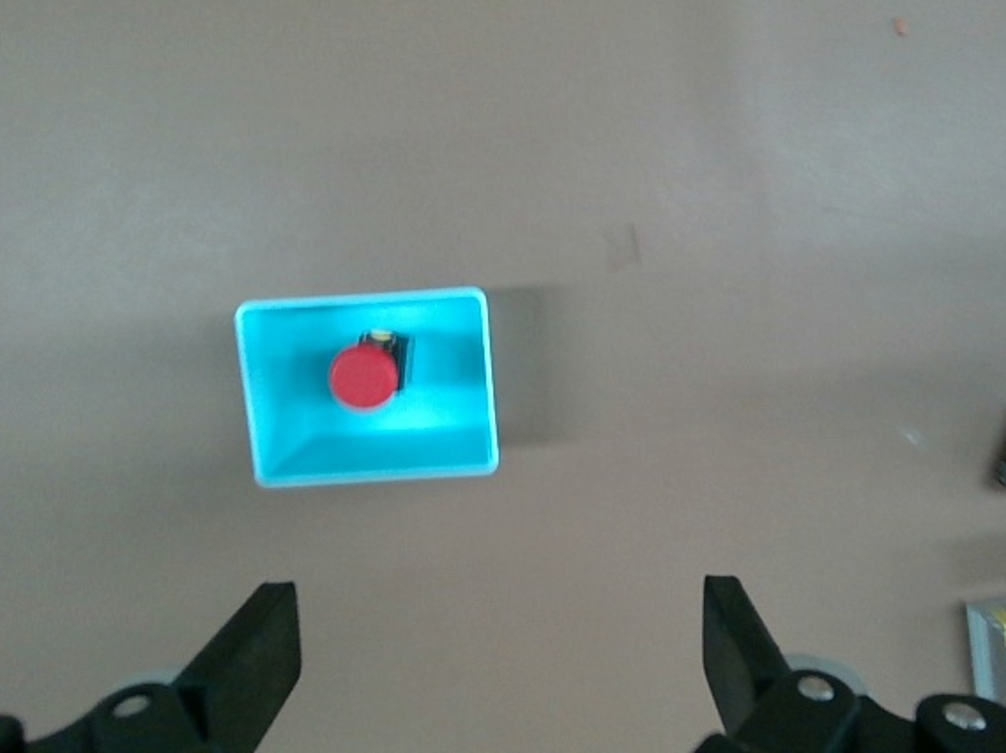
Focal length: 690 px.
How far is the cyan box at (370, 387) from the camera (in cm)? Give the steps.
Actual span ≈ 15.5 cm
Opposite edges: (245, 396), (492, 380)
Apparent span = √((492 − 245)² + (396 − 380)²) = 248 px
Depth = focal length × actual span ÷ apparent span = 690 × 15.5 ÷ 248 = 43.1 cm
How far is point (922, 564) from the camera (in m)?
0.493
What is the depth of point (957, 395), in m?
0.476
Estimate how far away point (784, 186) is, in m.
0.454
